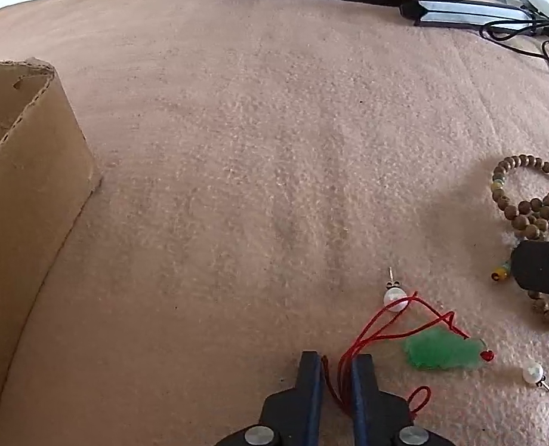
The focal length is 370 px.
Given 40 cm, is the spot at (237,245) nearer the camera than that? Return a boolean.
true
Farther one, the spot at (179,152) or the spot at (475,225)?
the spot at (179,152)
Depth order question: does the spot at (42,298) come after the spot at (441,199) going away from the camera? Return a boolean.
false
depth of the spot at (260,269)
13.5 cm
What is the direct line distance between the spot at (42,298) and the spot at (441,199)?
17.8 cm
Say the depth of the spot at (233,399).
10.8 cm
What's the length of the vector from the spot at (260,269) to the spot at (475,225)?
9.5 cm
